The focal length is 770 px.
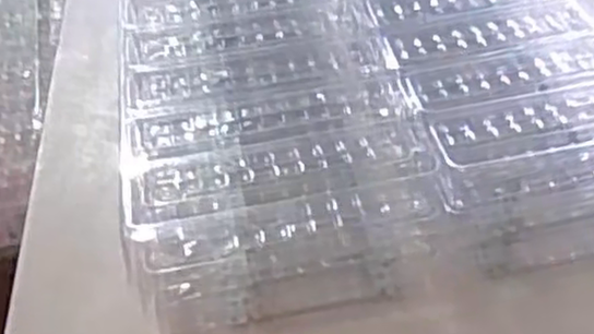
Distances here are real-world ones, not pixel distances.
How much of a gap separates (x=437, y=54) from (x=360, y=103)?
3.09 inches

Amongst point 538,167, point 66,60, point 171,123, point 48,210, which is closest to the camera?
point 538,167

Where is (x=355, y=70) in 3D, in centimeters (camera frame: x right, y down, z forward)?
(4.2, -6.8, 54.7)

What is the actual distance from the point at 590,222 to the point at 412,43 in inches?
7.12

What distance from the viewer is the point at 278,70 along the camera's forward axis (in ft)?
1.864

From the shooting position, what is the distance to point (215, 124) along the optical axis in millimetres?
527

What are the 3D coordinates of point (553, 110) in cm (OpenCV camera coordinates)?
(16.1, -3.5, 47.2)

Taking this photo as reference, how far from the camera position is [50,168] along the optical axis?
0.614 meters

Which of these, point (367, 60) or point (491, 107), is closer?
point (491, 107)

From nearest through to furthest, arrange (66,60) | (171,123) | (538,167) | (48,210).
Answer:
(538,167) < (171,123) < (48,210) < (66,60)

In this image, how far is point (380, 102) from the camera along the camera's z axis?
503mm

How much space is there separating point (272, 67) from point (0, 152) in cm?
31.7

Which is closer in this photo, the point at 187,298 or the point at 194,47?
the point at 187,298

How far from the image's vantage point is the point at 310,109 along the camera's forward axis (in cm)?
52.1

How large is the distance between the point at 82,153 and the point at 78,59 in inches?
5.26

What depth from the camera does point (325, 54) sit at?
571 millimetres

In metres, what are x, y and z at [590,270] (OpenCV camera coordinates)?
(0.183, 0.064, 0.464)

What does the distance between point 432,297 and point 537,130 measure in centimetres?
12.5

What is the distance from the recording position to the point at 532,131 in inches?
18.86

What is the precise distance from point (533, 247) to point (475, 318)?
0.056 meters

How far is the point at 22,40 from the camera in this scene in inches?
33.88

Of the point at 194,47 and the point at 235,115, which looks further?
the point at 194,47

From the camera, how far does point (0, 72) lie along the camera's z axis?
80.9 cm
